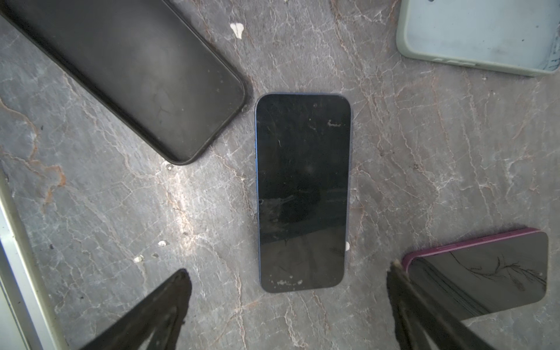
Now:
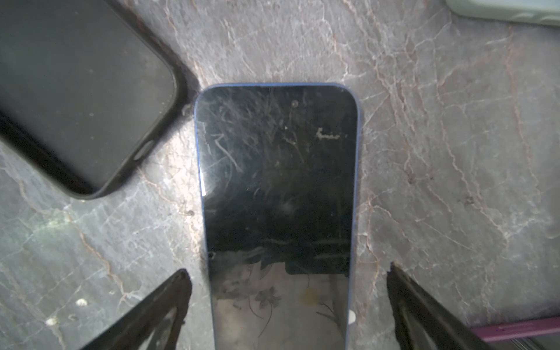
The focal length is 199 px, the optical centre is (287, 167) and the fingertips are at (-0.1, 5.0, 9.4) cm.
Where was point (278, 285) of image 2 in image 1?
[303, 221]
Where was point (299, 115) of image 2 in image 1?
[317, 112]
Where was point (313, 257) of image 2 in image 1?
[325, 201]
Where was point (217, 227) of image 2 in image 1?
[265, 182]
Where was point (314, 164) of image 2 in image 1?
[326, 141]
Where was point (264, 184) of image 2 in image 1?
[296, 154]
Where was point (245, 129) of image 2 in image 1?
[286, 120]
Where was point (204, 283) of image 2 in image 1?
[250, 226]
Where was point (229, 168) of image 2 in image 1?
[275, 144]
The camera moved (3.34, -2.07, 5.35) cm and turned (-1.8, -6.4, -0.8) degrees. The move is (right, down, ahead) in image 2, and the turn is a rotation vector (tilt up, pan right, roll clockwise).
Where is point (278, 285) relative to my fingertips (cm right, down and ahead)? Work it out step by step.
Same point in image 1: (303, 221)
Lens distortion: small
Without the rotation = (303, 221) rotated by (1.8, 6.4, 0.8) degrees = (325, 215)
Parallax in y = 215 - 285 = -70 px
Pixels from centre = 215 - 167 = 48 px
Depth = (focal length * move down - pixels from centre * move ahead) / parallax = (199 * (-2.07) - 48 * 5.35) / (-70) = (-411.93 - 256.8) / (-70) = -668.73 / (-70) = 9.6 cm
Right of the camera ≈ -0.4 cm
Down from the camera ≈ 5.3 cm
Offset = (right, down, depth) - fingertips = (-0.4, 5.3, 9.6) - (-0.1, 5.0, 9.4) = (-0.3, 0.3, 0.2) cm
Would closing now pinch that exact spot? yes
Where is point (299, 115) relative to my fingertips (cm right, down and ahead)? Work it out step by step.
Same point in image 1: (317, 112)
Lens distortion: small
Without the rotation = (317, 112) rotated by (1.8, 6.4, 0.8) degrees = (341, 104)
Parallax in x = 341 - 299 = 42 px
Pixels from centre = 341 - 287 = 54 px
Depth = (focal length * move right - pixels from centre * move ahead) / parallax = (199 * 3.34 - 54 * 5.35) / 42 = (664.66 - 288.9) / 42 = 375.76 / 42 = 8.9 cm
Right of the camera ≈ 0.6 cm
Down from the camera ≈ -2.2 cm
Offset = (right, down, depth) - fingertips = (0.6, -2.2, 8.9) - (-0.1, 5.0, 9.4) = (0.7, -7.2, -0.5) cm
Would closing now pinch that exact spot? no
